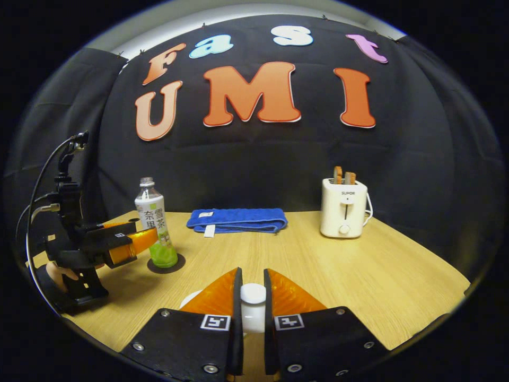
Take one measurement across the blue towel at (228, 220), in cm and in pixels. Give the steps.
Real span ≈ 34.8 cm
Opposite edges: (188, 220), (287, 220)
Span in pixels = 287 - 188 = 99 px
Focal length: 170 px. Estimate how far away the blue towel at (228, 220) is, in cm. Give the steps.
Depth = focal length × real span / span in pixels = 170 × 34.8 / 99 = 59.8 cm
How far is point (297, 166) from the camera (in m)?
0.62
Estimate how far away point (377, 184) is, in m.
0.56
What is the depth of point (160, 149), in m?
0.67
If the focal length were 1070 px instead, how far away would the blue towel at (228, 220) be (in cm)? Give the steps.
Depth = focal length × real span / span in pixels = 1070 × 34.8 / 99 = 376.1 cm
